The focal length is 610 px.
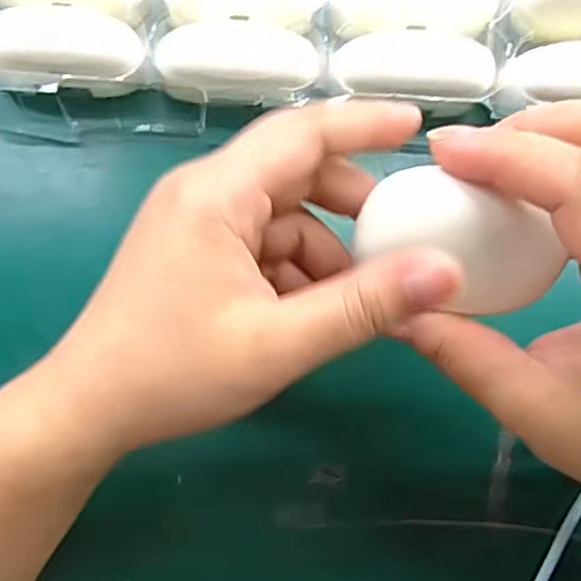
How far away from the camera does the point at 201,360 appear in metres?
0.170

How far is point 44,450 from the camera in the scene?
170 mm

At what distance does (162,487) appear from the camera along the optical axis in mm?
266

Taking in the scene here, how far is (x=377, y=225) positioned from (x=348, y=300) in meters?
0.038

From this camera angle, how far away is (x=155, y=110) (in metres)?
0.299

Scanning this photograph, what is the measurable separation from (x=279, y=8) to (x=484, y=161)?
143 mm

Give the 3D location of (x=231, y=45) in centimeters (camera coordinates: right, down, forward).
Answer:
(-2.8, -10.0, 28.5)

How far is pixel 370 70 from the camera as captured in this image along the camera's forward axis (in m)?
0.288

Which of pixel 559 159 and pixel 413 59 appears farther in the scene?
pixel 413 59

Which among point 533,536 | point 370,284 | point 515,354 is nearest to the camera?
point 370,284

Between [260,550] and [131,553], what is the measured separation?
6.0cm

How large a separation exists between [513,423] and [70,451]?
0.141 metres

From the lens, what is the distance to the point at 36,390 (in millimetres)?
182

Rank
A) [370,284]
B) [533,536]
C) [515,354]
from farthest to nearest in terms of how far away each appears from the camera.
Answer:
[533,536] > [515,354] > [370,284]

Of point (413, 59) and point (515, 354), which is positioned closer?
point (515, 354)

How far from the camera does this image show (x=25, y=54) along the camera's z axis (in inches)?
10.50

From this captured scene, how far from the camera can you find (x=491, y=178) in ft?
0.625

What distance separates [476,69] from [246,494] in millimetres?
208

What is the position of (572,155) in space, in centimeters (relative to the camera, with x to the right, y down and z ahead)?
(7.1, -3.2, 18.1)

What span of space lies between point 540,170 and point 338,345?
2.73 inches

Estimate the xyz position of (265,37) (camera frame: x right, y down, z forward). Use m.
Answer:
(-0.014, -0.103, 0.287)

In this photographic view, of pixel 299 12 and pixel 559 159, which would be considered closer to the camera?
pixel 559 159

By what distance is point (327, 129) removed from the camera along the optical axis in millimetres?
193
